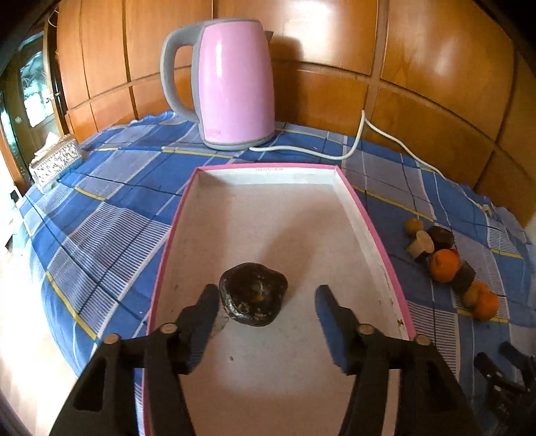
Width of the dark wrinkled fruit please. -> About 1.9 in
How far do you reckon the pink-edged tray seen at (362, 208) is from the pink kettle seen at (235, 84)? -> About 10.1 in
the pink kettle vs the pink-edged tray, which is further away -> The pink kettle
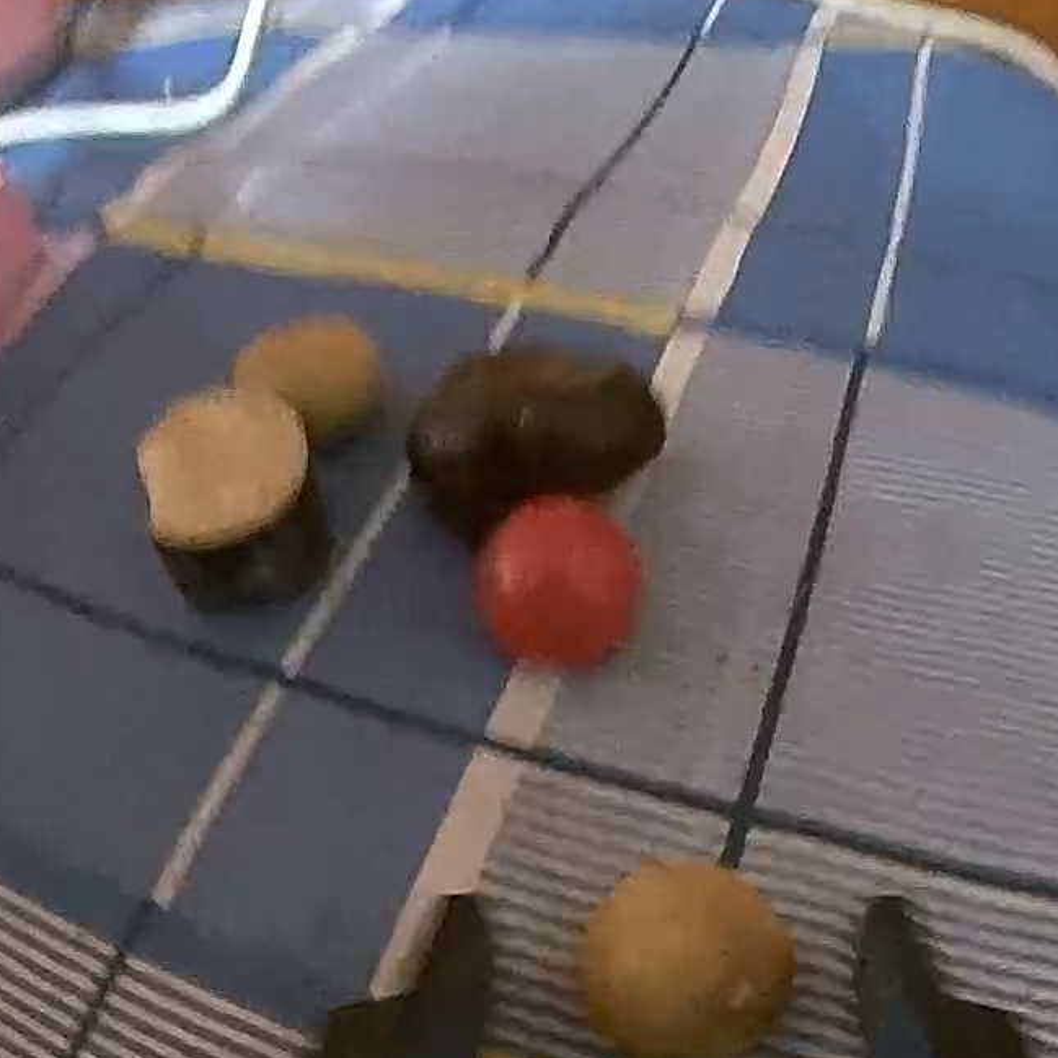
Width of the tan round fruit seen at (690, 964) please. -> About 1.0 in
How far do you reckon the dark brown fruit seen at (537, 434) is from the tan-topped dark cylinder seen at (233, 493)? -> About 2.0 in
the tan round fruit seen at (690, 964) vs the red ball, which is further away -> The red ball
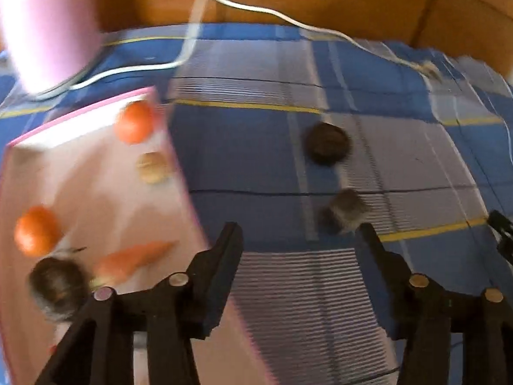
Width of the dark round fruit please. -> About 1.6 in
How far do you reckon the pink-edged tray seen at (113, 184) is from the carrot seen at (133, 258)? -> About 3.1 in
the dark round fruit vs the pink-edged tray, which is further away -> The dark round fruit
